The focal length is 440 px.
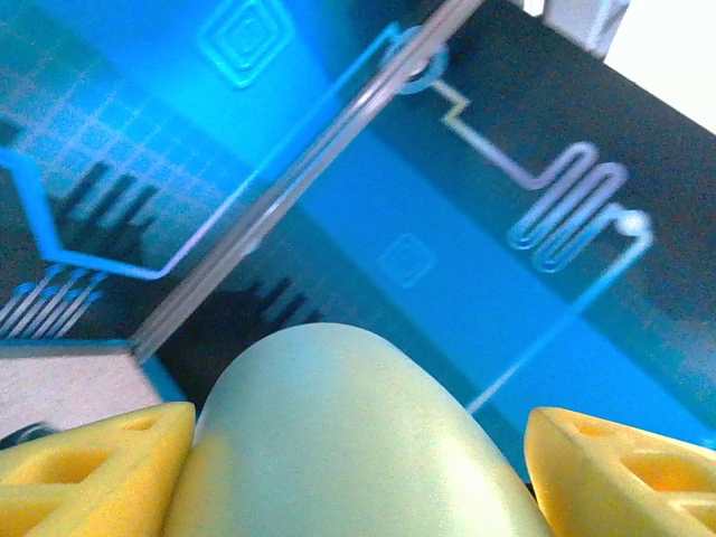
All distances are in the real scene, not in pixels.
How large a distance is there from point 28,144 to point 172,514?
529 mm

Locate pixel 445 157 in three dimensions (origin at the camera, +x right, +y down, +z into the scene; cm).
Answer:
(15.3, -19.3, 75.8)

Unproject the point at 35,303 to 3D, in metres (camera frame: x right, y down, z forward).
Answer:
(-0.460, 0.051, 0.614)

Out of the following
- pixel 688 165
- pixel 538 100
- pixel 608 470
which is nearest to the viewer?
pixel 608 470

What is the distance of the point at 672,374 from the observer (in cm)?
62.0

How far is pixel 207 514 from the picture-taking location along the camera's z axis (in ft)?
0.223

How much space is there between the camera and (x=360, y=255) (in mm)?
776

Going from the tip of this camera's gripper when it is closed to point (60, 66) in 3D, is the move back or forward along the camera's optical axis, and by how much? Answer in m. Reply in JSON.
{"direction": "forward", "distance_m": 0.335}

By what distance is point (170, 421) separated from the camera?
8.0cm

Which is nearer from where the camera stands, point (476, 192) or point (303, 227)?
point (476, 192)

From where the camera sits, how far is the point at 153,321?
83.3 centimetres

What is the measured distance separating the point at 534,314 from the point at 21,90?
70.3cm

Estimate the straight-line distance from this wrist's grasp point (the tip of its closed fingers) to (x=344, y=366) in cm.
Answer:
1.5

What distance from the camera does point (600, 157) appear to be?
0.687m

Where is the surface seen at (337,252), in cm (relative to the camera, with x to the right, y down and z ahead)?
(-3.7, -2.8, 79.0)

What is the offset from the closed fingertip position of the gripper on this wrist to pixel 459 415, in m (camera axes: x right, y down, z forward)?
(0.021, -0.002, 0.002)

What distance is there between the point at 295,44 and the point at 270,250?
1.192ft

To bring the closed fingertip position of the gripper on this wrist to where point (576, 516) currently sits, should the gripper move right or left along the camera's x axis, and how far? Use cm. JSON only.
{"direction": "right", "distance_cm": 3.5}

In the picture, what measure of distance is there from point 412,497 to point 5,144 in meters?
0.551

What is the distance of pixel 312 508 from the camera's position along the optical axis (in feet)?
0.210

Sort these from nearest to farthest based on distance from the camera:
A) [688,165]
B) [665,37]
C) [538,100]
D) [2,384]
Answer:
[2,384]
[688,165]
[538,100]
[665,37]

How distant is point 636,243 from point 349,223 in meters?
0.460

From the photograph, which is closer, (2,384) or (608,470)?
(608,470)

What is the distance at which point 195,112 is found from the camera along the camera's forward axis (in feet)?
1.897

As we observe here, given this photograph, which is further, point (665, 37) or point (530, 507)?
point (665, 37)

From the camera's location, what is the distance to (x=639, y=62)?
2.353 meters

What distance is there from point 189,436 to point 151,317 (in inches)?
32.76
